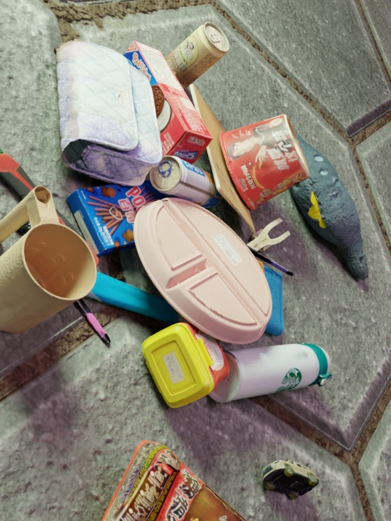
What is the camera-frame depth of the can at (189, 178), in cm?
94.1
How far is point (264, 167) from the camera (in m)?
1.01
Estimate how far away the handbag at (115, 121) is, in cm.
87.8
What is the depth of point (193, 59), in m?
1.04
